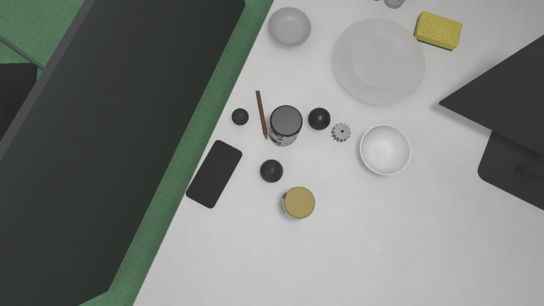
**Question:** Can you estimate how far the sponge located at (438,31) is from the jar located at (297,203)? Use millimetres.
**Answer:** 610

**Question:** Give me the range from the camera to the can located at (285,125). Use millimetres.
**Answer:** 743

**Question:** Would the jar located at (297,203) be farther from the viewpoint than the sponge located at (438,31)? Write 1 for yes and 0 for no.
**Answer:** 0

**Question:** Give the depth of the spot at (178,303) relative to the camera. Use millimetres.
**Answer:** 764

